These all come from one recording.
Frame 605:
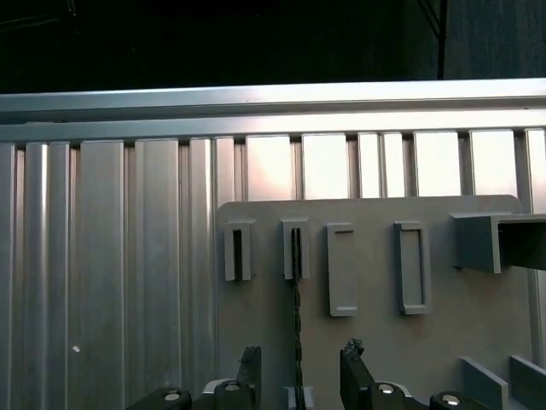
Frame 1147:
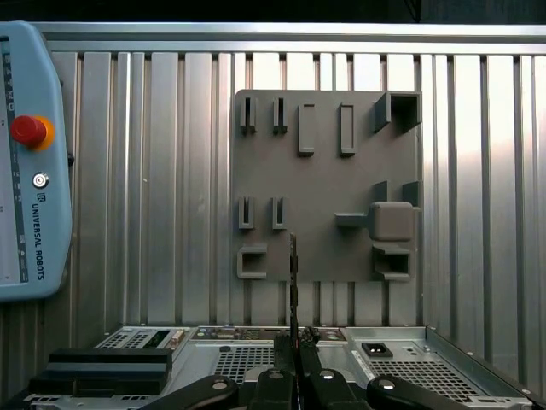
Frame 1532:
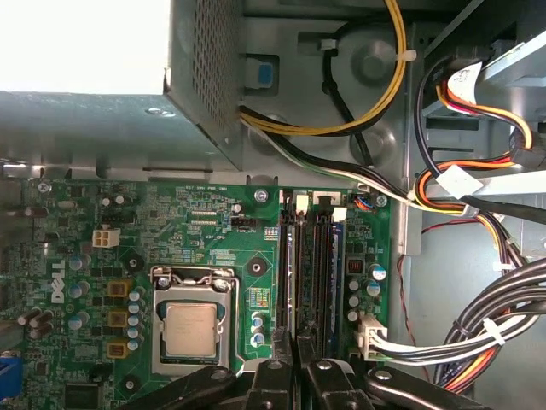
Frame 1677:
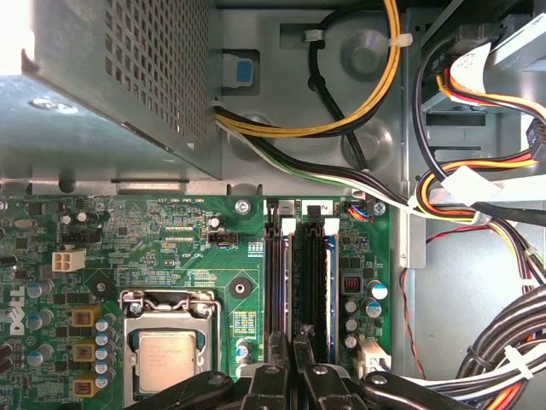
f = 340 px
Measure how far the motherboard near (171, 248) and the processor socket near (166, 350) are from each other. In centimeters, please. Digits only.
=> 5.3
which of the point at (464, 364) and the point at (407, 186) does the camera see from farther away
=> point at (407, 186)
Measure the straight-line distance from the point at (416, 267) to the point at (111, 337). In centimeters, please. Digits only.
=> 16.9
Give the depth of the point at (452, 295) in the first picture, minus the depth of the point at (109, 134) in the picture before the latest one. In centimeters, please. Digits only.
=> 12.0
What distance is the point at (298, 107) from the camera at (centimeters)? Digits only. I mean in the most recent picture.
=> 19.2
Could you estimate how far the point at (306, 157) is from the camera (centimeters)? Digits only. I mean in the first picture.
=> 23.7
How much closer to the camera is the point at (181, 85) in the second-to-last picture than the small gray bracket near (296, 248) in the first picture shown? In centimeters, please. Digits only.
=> 13.8
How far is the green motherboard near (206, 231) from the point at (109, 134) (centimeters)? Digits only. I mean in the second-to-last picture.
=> 10.6
